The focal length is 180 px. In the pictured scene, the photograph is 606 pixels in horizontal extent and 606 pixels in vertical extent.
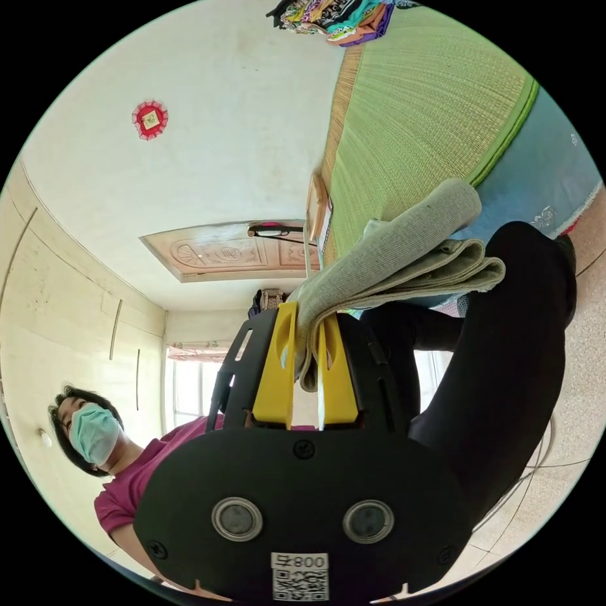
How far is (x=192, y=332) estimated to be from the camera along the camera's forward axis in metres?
3.332

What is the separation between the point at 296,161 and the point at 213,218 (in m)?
0.894

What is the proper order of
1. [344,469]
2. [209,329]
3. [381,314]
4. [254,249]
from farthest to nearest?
[209,329] → [254,249] → [381,314] → [344,469]

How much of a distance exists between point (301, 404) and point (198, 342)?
93.19 inches

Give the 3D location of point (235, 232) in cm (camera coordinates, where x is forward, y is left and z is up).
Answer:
(168.4, 68.0, 70.8)

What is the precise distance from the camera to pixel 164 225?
1370 mm

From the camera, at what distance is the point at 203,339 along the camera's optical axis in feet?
10.849

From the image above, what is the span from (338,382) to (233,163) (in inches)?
55.98

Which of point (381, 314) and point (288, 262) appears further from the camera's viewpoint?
point (288, 262)

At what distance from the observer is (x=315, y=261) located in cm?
246.7

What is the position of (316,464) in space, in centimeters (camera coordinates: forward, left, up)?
(3.9, -0.4, -4.6)

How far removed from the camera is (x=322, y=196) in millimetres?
1006

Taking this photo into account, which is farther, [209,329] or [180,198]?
[209,329]

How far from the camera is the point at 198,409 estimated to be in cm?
312.6

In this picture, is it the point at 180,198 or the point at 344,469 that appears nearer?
the point at 344,469

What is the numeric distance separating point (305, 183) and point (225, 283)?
1945mm

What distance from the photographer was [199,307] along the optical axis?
3393mm

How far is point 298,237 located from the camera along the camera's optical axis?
5.597ft

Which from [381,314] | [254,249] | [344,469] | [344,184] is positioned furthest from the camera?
[254,249]

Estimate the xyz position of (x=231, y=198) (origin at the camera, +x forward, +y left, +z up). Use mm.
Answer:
(1266, 570, 842)

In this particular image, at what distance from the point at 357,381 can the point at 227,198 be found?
1605mm

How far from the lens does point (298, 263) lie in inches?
97.03

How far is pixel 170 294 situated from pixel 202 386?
6.520ft
